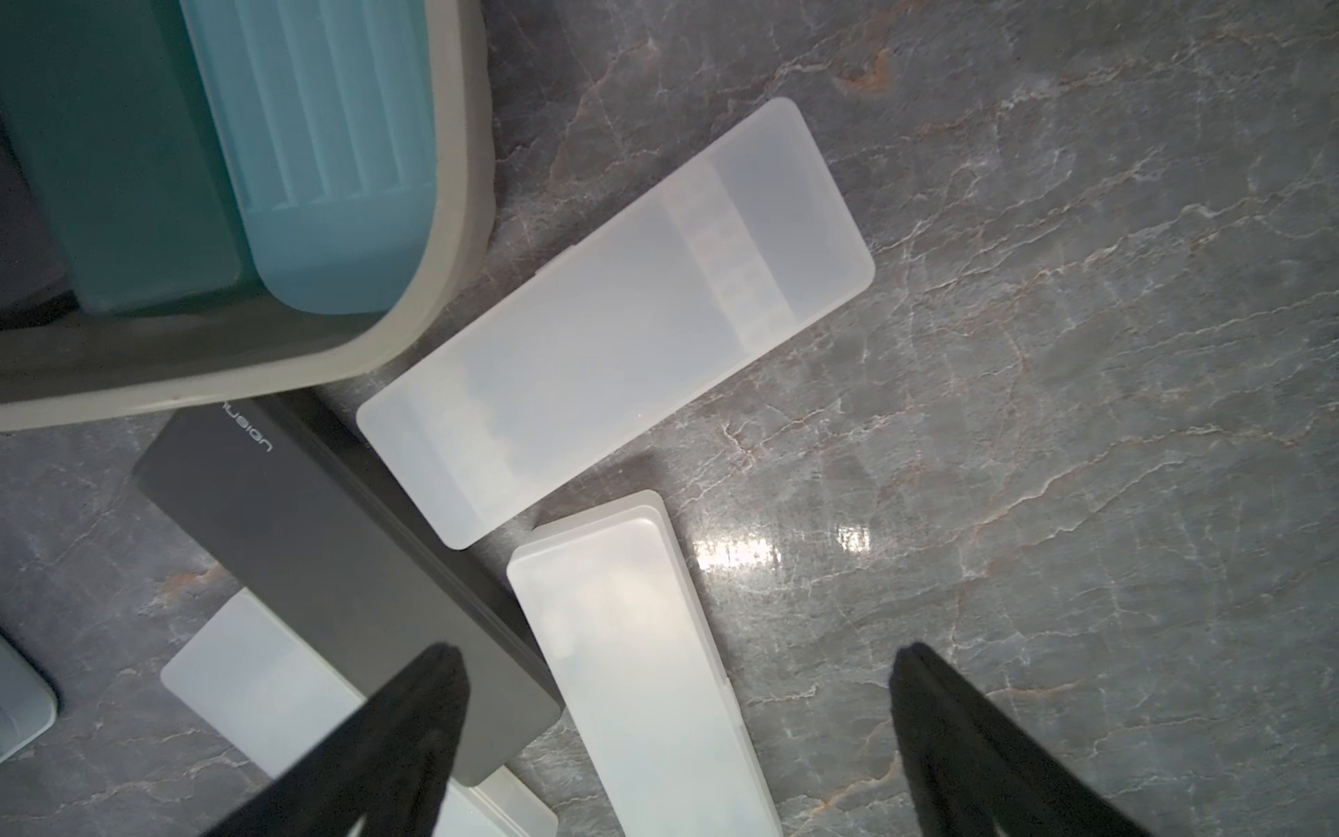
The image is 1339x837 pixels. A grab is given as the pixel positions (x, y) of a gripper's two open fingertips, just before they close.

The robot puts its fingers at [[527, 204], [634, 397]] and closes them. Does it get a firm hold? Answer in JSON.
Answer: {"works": false, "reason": "finger_hits_object"}

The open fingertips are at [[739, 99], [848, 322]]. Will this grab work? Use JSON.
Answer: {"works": false, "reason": "off_balance"}

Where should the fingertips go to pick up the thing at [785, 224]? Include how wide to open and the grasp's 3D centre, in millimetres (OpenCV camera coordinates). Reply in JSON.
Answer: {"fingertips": [[545, 239], [667, 439]], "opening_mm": 89, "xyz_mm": [-25, -25, 191]}

